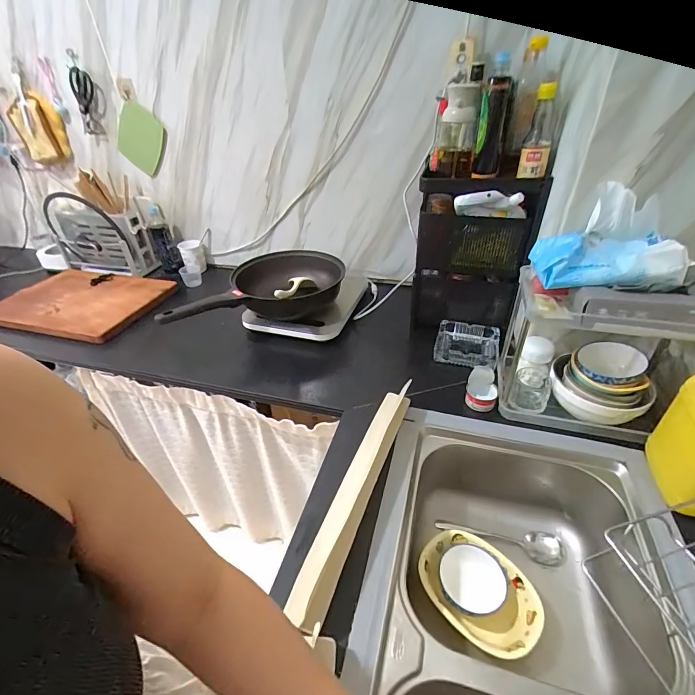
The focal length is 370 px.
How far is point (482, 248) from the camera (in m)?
0.842
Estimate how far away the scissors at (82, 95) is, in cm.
110.5
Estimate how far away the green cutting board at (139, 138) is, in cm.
114.6
